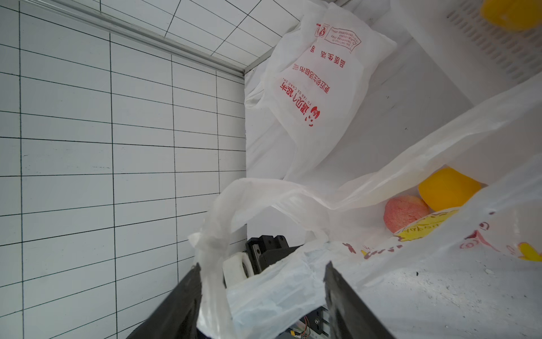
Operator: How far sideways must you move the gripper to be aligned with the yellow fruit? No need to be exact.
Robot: Right by 27 centimetres.
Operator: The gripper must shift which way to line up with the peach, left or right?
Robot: Right.
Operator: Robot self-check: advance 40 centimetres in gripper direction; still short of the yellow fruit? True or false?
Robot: False.
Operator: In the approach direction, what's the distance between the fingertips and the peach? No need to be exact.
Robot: ~20 centimetres.
